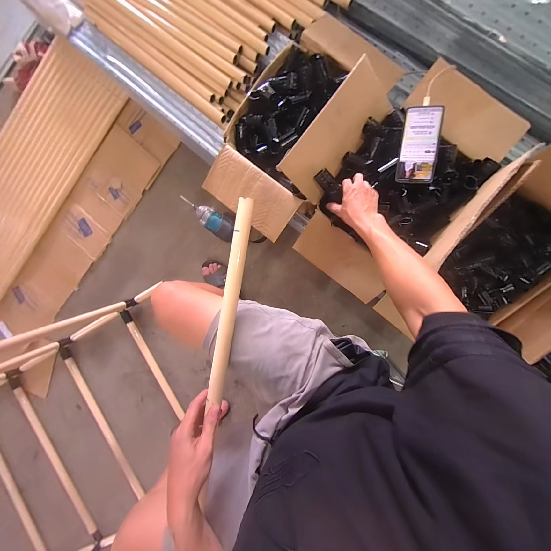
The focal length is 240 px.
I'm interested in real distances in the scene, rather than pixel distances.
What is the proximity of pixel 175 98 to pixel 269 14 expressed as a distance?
37.3cm

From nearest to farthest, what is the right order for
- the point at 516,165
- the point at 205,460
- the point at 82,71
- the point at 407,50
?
the point at 205,460 < the point at 516,165 < the point at 407,50 < the point at 82,71

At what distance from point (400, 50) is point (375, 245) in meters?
0.731

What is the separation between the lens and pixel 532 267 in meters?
0.610

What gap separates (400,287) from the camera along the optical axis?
0.382 metres

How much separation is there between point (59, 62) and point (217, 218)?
97.8cm

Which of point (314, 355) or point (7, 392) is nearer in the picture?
point (314, 355)

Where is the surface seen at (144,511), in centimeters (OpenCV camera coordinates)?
(-27.7, 50.0, 51.8)

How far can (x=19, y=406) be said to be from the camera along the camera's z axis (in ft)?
3.500

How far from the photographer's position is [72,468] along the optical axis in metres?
1.074

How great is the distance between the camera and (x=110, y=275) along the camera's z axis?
1.010m

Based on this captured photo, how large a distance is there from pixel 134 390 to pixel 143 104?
1113mm

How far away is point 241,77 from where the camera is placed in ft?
2.379

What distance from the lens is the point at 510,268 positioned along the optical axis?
0.630 metres

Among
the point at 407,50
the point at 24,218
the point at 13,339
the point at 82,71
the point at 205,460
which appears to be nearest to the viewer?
the point at 205,460

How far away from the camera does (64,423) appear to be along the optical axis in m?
1.067

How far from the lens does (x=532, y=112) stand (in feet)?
2.238

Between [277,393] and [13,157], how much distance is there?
139.6cm

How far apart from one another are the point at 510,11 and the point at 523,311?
714mm

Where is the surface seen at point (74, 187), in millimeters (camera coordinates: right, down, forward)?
(-822, -358, 1001)

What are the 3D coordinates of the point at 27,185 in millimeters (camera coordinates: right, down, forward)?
(-1033, -376, 1021)

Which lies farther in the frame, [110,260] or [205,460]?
[110,260]

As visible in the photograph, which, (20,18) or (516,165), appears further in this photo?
(20,18)
